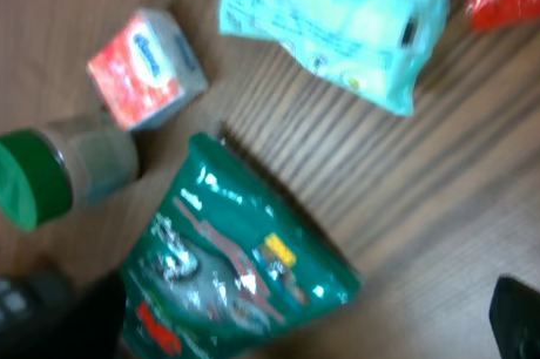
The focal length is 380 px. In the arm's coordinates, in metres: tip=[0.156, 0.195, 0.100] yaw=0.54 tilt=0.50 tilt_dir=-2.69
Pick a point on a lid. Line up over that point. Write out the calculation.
Lid: pixel (27, 183)
Where the gripper would land: (420, 147)
Gap right in the image ≈ -0.218 m
Gap up in the image ≈ -0.037 m
Image right, in the arm's axes = (cos(yaw), sin(yaw)) = (cos(0.54), sin(0.54)) = (0.858, 0.514)
Image up, in the arm's axes = (-sin(yaw), cos(yaw)) = (-0.514, 0.858)
Move = gap right × image right + gap up × image up = -0.218 × (0.858, 0.514) + (-0.037) × (-0.514, 0.858) = (-0.168, -0.144) m
New position = tip + move = (0.156, 0.195) + (-0.168, -0.144) = (-0.012, 0.051) m
Distance to move = √((-0.168)² + (-0.144)²) = 0.221 m
Lined up to begin with (within 0.02 m)? 0.221 ≥ 0.02, so no
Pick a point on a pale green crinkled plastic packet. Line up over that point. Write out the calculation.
Pale green crinkled plastic packet: pixel (346, 1)
Where the gripper would land: (420, 147)
Gap right in the image ≈ -0.029 m
Gap up in the image ≈ 0.068 m
Image right, in the arm's axes = (cos(yaw), sin(yaw)) = (cos(0.54), sin(0.54)) = (0.858, 0.514)
Image up, in the arm's axes = (-sin(yaw), cos(yaw)) = (-0.514, 0.858)
Move = gap right × image right + gap up × image up = -0.029 × (0.858, 0.514) + 0.068 × (-0.514, 0.858) = (-0.060, 0.043) m
New position = tip + move = (0.156, 0.195) + (-0.060, 0.043) = (0.096, 0.238) m
Distance to move = √((-0.060)² + 0.043²) = 0.074 m
Lined up to begin with (within 0.02 m)? 0.074 ≥ 0.02, so no
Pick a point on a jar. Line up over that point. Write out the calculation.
Jar: pixel (54, 166)
Where the gripper would land: (420, 147)
Gap right in the image ≈ -0.217 m
Gap up in the image ≈ -0.032 m
Image right, in the arm's axes = (cos(yaw), sin(yaw)) = (cos(0.54), sin(0.54)) = (0.858, 0.514)
Image up, in the arm's axes = (-sin(yaw), cos(yaw)) = (-0.514, 0.858)
Move = gap right × image right + gap up × image up = -0.217 × (0.858, 0.514) + (-0.032) × (-0.514, 0.858) = (-0.170, -0.139) m
New position = tip + move = (0.156, 0.195) + (-0.170, -0.139) = (-0.014, 0.056) m
Distance to move = √((-0.170)² + (-0.139)²) = 0.220 m
Lined up to begin with (within 0.02 m)? 0.220 ≥ 0.02, so no
